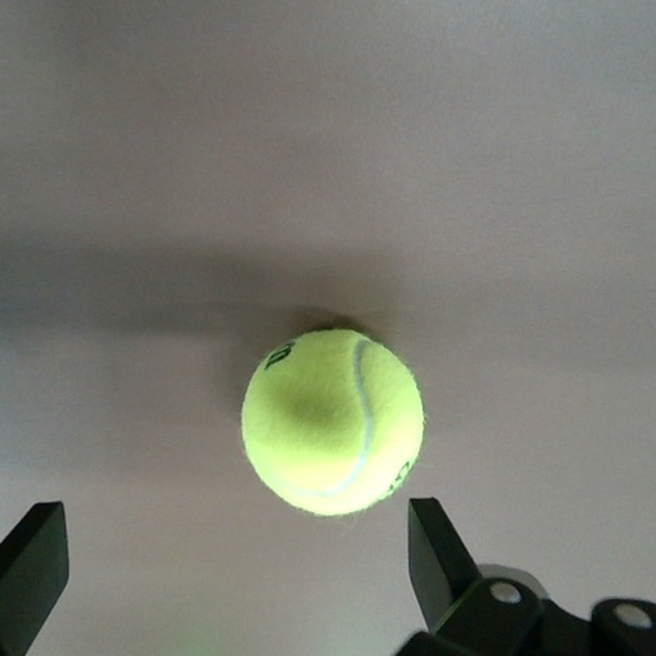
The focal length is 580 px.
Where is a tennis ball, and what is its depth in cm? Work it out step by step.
Position in the image: (333, 421)
Edge pixels: (266, 356), (398, 487)
Size in the image = sqrt((398 - 266)^2 + (487 - 356)^2) = 186 px
Actual size: about 6.3 cm
Depth = focal length * actual size / size in the image = 580 * 6.3 / 186 = 19.6 cm
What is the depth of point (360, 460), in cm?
18.6
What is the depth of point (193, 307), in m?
0.229
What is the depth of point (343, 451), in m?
0.186
